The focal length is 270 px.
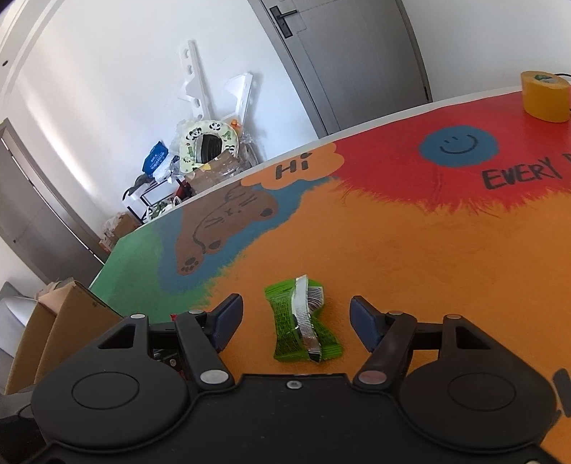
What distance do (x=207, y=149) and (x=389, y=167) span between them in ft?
4.751

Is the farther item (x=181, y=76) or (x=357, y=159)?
(x=181, y=76)

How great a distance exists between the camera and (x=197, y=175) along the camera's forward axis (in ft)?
5.256

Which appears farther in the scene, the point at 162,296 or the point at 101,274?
the point at 101,274

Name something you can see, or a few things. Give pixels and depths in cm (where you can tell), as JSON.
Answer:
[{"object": "yellow tape roll", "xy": [544, 91]}, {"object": "green snack packet", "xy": [299, 322], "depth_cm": 15.5}, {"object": "colourful table mat", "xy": [431, 232], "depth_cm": 18.5}]

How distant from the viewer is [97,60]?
1296mm

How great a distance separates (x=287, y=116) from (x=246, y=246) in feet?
5.191

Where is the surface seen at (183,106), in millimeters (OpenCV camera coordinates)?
(-703, -859, 1612)

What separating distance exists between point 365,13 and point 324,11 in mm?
250

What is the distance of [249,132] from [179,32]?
2.870ft

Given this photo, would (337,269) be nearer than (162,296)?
Yes

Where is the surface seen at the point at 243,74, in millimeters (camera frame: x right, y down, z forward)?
(-262, -946, 1414)

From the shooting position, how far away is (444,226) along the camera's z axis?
0.182 metres

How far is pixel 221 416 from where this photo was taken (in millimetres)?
44

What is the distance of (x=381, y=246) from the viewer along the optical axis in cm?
20.0

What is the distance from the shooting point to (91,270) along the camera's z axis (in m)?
2.309

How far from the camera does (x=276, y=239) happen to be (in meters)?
0.266

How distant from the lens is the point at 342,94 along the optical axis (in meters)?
1.539
